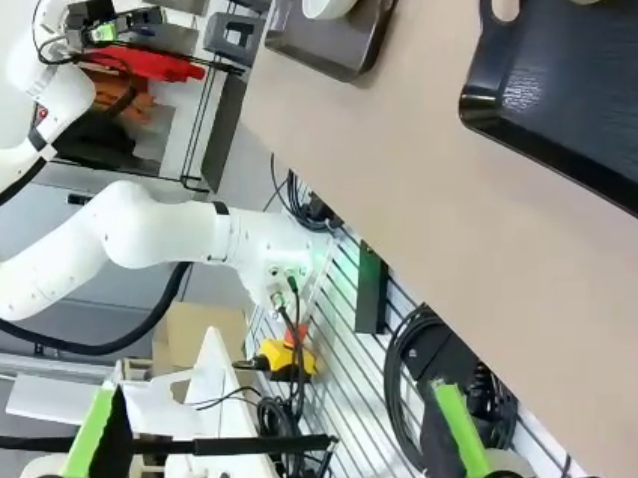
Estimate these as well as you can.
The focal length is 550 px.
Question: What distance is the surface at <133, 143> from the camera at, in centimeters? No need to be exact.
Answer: 408

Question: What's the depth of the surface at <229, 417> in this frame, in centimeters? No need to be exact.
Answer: 109

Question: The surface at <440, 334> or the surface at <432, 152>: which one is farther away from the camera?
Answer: surface at <440, 334>

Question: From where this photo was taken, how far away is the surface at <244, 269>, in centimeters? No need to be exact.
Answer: 99

